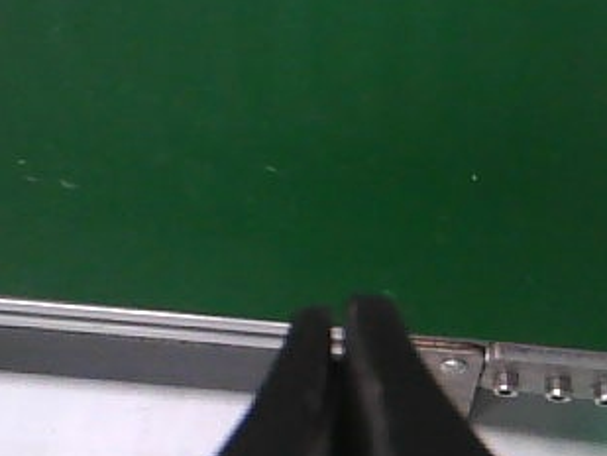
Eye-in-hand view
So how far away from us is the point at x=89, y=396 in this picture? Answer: Roughly 34.3 centimeters from the viewpoint.
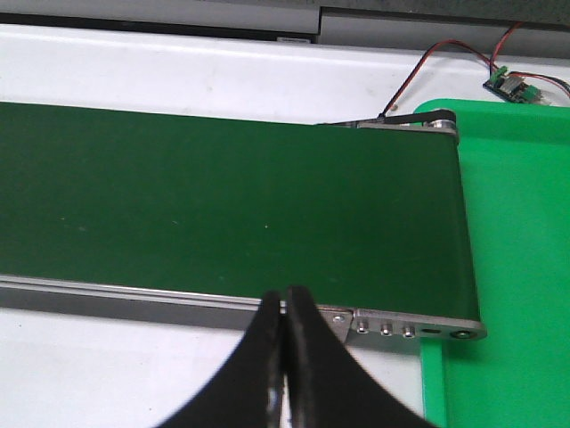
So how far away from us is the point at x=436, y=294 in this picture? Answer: Roughly 27.4 centimeters from the viewpoint.
